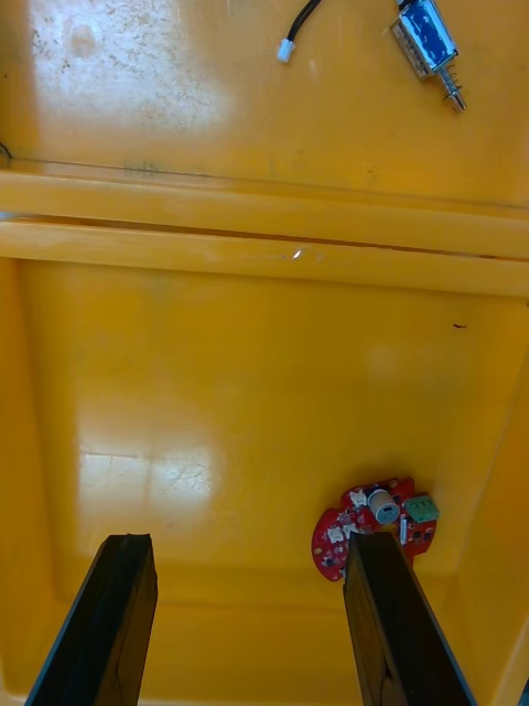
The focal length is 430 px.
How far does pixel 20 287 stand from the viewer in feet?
0.801

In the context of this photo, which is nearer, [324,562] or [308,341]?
[308,341]

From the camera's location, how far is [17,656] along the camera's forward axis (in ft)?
0.915

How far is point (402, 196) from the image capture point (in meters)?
0.229

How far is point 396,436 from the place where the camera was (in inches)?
11.03

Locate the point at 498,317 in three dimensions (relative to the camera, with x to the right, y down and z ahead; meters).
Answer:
(0.144, -0.015, 0.253)

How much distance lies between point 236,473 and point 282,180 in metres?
0.185

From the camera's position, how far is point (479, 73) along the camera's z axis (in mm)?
209

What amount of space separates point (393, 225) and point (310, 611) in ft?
0.982

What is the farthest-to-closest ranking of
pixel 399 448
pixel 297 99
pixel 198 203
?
pixel 399 448
pixel 297 99
pixel 198 203

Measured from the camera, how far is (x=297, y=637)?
31.7 centimetres

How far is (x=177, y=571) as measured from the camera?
319 mm

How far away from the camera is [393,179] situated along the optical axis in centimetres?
22.6

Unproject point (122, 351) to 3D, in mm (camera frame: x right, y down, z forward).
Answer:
(-78, 5, 258)

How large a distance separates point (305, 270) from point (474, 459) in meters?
0.199

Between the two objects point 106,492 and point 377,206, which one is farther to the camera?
point 106,492

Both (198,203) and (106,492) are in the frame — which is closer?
(198,203)

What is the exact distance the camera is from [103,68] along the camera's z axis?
207mm

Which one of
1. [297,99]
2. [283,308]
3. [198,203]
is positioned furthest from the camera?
[283,308]

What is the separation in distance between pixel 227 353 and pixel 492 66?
199 mm

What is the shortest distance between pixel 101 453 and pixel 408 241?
0.227 m

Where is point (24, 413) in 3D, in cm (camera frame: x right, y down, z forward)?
(-14.0, 4.3, 26.3)

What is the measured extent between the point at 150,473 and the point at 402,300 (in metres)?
0.195
